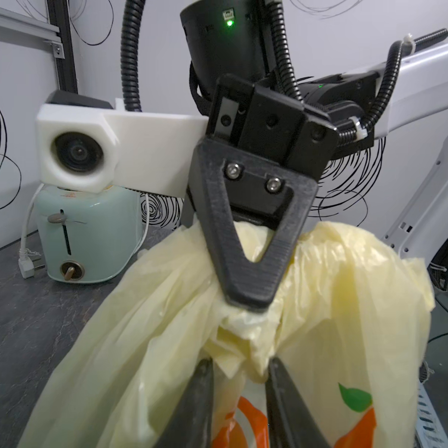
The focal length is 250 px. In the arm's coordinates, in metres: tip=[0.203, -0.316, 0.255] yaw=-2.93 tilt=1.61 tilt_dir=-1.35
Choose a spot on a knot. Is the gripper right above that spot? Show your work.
Knot: at (241, 337)
Going straight down, the gripper lands at: (238, 368)
Offset right in the image ≈ -0.001 m
Offset up in the image ≈ -0.006 m (measured parallel to the ground, though from here the point appears above the landing spot)
Image right, in the arm's axes = (cos(yaw), sin(yaw)) = (cos(-2.93), sin(-2.93)) = (-0.978, -0.210)
Image up, in the arm's axes = (-sin(yaw), cos(yaw)) = (0.210, -0.978)
Move = offset right · image right + offset up · image up = -0.001 · (-0.978, -0.210) + (-0.006) · (0.210, -0.978) = (0.000, 0.006) m
New position = tip + move = (0.203, -0.316) + (0.000, 0.006) = (0.203, -0.310) m
Distance to move = √(0.000² + 0.006²) = 0.006 m
Lined up (within 0.02 m)? 0.006 < 0.02, so yes
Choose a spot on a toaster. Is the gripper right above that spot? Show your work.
Toaster: at (84, 240)
Going straight down, the gripper lands at: (238, 368)
Offset right in the image ≈ -0.248 m
Offset up in the image ≈ 0.317 m
Image right, in the arm's axes = (cos(yaw), sin(yaw)) = (cos(-2.93), sin(-2.93)) = (-0.978, -0.210)
Image up, in the arm's axes = (-sin(yaw), cos(yaw)) = (0.210, -0.978)
Move = offset right · image right + offset up · image up = -0.248 · (-0.978, -0.210) + 0.317 · (0.210, -0.978) = (0.309, -0.258) m
New position = tip + move = (0.203, -0.316) + (0.309, -0.258) = (0.512, -0.574) m
Distance to move = √(0.309² + (-0.258)²) = 0.403 m
Lined up (within 0.02 m)? 0.403 ≥ 0.02, so no
